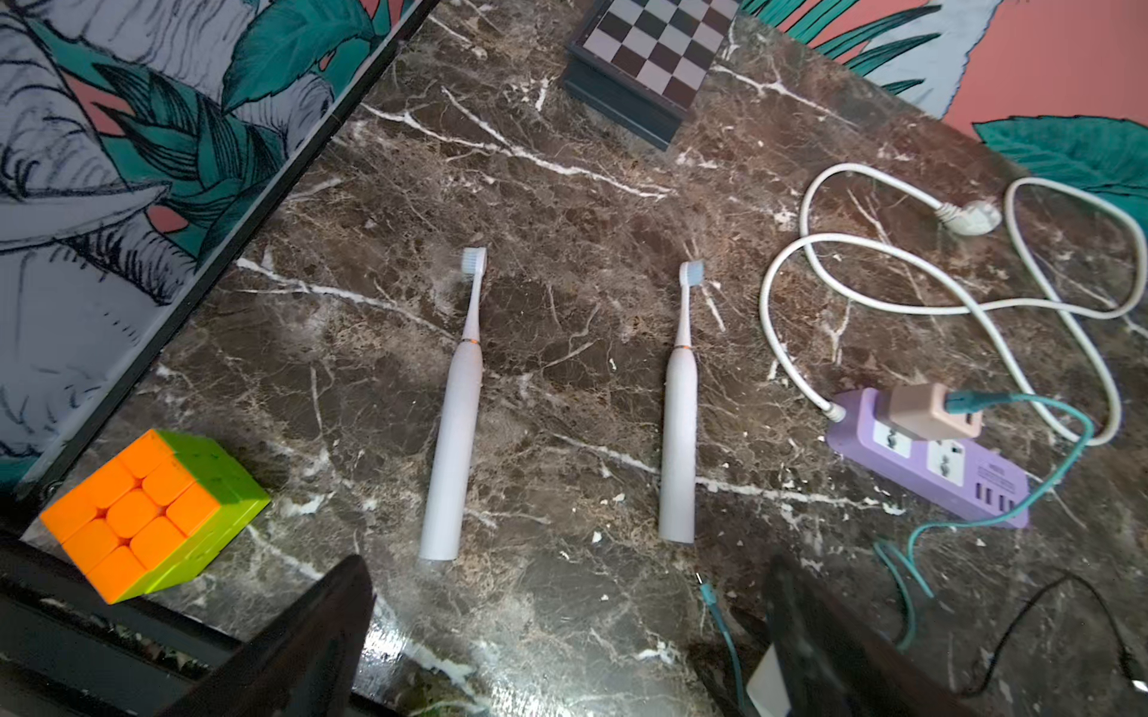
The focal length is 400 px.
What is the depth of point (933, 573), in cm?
32.9
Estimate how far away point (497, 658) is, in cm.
25.8
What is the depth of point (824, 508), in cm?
32.8
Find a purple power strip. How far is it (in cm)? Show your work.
Pixel: (950, 471)
Opposite edges: (846, 415), (1015, 505)
Apparent span = sqrt((1015 - 846)^2 + (505 - 415)^2) = 191 px
True span ≈ 15.2 cm
Depth = focal length * true span / apparent span = 400 * 15.2 / 191 = 31.8 cm
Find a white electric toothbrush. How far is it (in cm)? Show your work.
Pixel: (464, 379)
Opposite edges: (437, 560), (480, 248)
Apparent span = sqrt((480 - 437)^2 + (560 - 248)^2) = 315 px
True span ≈ 20.8 cm
Depth = focal length * true span / apparent span = 400 * 20.8 / 315 = 26.4 cm
